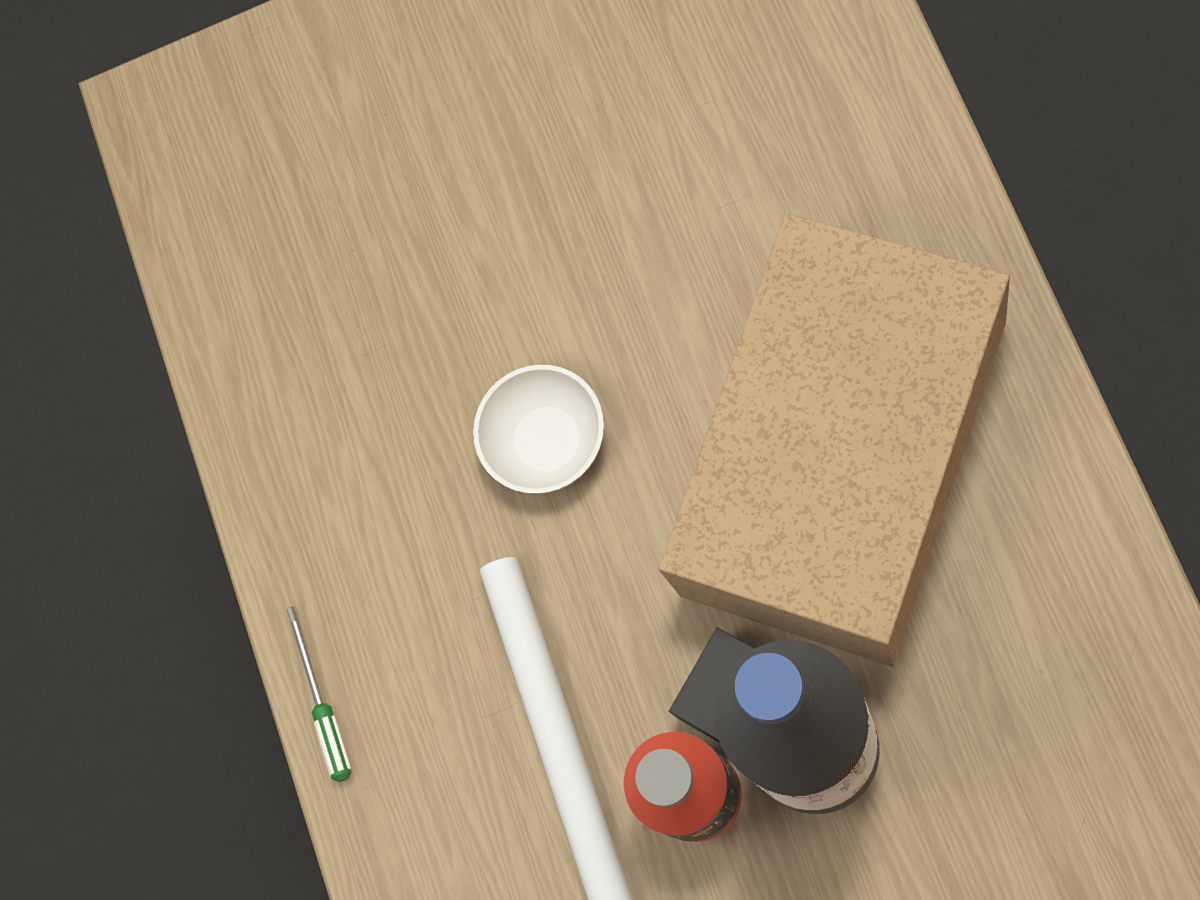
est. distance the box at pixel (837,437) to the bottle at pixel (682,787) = 21.9 cm.
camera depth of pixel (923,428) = 107.4 cm.
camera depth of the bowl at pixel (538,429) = 120.9 cm.
